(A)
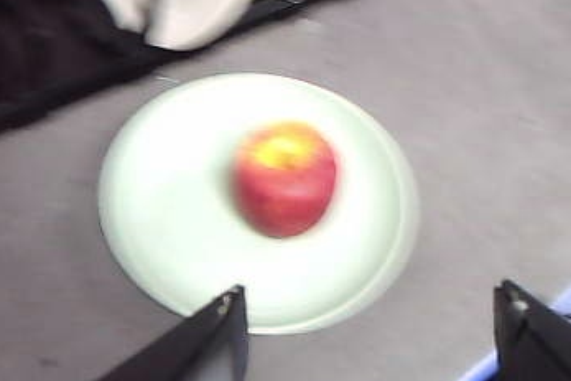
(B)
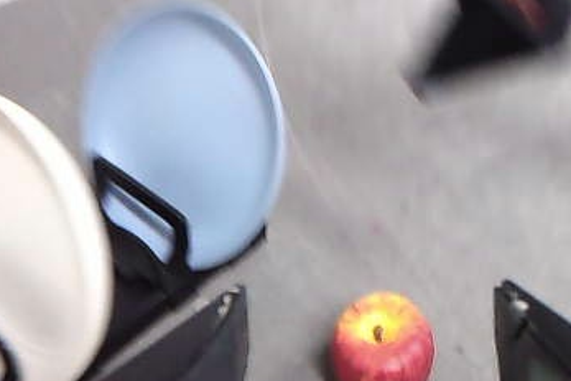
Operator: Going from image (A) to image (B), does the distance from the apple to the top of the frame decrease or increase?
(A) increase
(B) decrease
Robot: A
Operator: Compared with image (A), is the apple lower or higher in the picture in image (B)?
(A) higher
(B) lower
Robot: B
